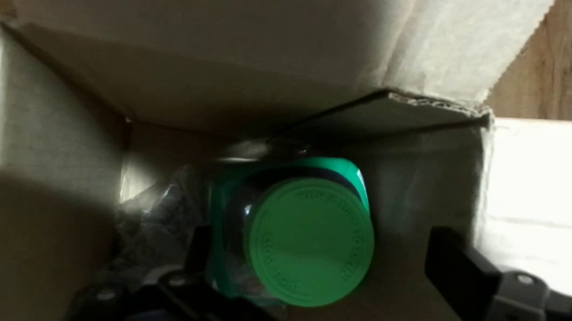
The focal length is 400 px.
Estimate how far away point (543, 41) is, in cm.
128.3
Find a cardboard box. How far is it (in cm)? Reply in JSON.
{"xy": [361, 77], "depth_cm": 13.0}
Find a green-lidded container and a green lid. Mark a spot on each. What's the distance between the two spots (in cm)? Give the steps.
Green-lidded container: pixel (288, 207), depth ≈ 17.1 cm
Green lid: pixel (310, 233), depth ≈ 17.2 cm
Offset in the image plane ≈ 1.5 cm
Depth offset = 17.2 - 17.1 = 0.1 cm
Straight-line distance = √(offset in the image plane² + depth offset²) = √(1.5² + 0.1²) = 1.5 cm
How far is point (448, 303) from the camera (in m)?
0.143
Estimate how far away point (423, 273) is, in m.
0.172
